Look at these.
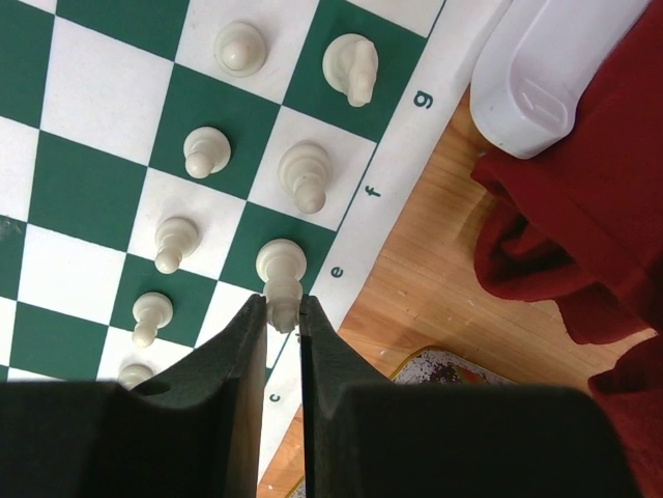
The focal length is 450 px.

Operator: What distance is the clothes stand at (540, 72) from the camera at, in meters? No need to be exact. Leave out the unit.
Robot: 0.14
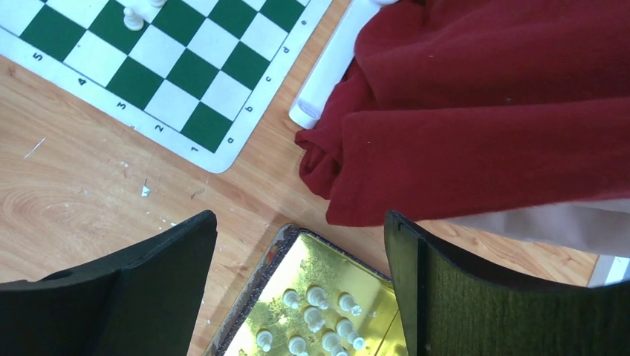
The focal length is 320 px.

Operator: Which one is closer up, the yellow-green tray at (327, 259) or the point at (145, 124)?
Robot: point at (145, 124)
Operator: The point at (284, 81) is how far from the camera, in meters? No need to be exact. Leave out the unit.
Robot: 0.34
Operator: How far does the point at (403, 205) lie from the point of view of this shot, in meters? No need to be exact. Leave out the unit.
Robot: 0.20
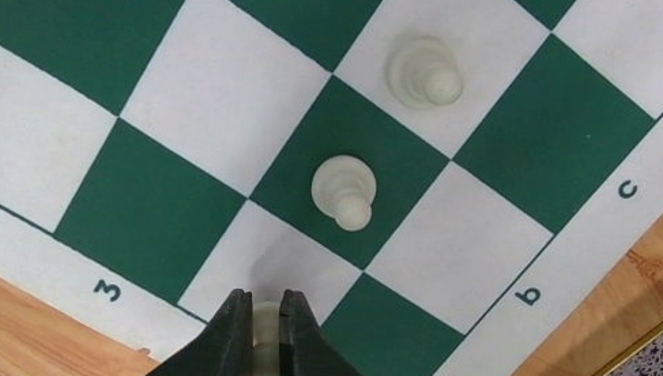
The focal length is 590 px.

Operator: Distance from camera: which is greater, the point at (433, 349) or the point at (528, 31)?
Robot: point at (433, 349)
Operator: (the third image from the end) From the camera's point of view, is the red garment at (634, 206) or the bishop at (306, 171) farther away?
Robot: bishop
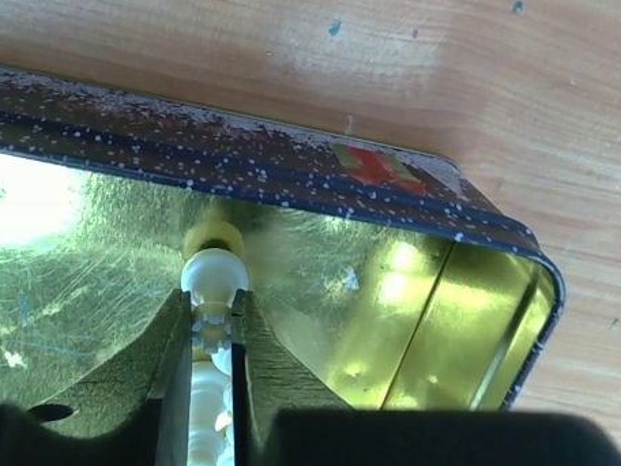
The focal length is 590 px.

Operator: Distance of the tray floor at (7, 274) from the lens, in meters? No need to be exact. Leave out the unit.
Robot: 0.16
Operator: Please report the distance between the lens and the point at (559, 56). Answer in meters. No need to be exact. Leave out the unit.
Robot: 0.16
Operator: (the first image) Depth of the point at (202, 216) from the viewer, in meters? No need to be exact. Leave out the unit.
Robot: 0.17
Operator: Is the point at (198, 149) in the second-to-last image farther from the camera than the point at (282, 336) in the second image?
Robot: No.
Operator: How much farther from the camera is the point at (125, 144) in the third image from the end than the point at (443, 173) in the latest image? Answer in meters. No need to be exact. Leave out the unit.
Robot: 0.14
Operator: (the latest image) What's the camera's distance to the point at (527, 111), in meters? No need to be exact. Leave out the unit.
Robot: 0.17
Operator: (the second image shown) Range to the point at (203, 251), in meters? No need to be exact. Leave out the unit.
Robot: 0.13
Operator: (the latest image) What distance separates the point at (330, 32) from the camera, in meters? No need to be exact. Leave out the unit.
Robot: 0.15
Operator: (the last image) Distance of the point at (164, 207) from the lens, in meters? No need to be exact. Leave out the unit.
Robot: 0.16
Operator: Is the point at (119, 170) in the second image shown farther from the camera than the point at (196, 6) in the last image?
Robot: Yes.
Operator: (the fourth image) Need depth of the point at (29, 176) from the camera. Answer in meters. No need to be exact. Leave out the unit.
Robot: 0.15
